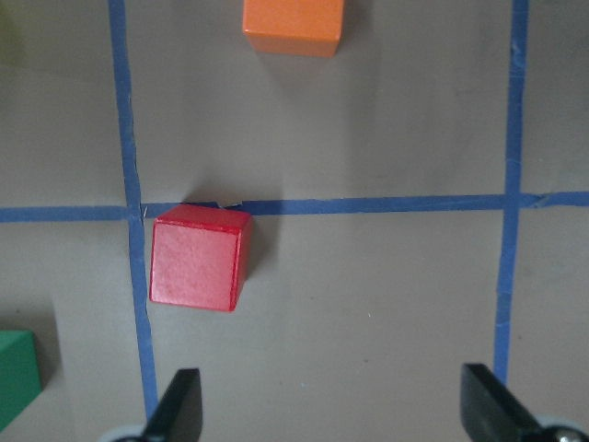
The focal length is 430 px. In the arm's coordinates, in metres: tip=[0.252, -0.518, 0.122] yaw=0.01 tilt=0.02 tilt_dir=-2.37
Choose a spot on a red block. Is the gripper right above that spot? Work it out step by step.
Red block: pixel (201, 243)
Going straight down, the gripper lands at: (317, 282)
Offset right in the picture ≈ -0.065 m
Offset up in the picture ≈ 0.037 m
Picture right, in the arm's axes = (cos(yaw), sin(yaw)) = (cos(0.01), sin(0.01)) = (1.000, 0.010)
Picture up, in the arm's axes = (-sin(yaw), cos(yaw)) = (-0.010, 1.000)
Move = offset right × picture right + offset up × picture up = -0.065 × (1.000, 0.010) + 0.037 × (-0.010, 1.000) = (-0.065, 0.036) m
Goal = tip + move = (0.252, -0.518) + (-0.065, 0.036) = (0.187, -0.482) m
Distance to move = √((-0.065)² + 0.036²) = 0.074 m
Lined up (within 0.02 m)? 0.074 ≥ 0.02, so no
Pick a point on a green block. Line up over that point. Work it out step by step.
Green block: pixel (19, 372)
Going straight down, the gripper lands at: (317, 282)
Offset right in the picture ≈ -0.199 m
Offset up in the picture ≈ -0.054 m
Picture right, in the arm's axes = (cos(yaw), sin(yaw)) = (cos(0.01), sin(0.01)) = (1.000, 0.010)
Picture up, in the arm's axes = (-sin(yaw), cos(yaw)) = (-0.010, 1.000)
Move = offset right × picture right + offset up × picture up = -0.199 × (1.000, 0.010) + (-0.054) × (-0.010, 1.000) = (-0.198, -0.056) m
Goal = tip + move = (0.252, -0.518) + (-0.198, -0.056) = (0.054, -0.574) m
Distance to move = √((-0.198)² + (-0.056)²) = 0.206 m
Lined up already (within 0.02 m)? 0.206 ≥ 0.02, so no
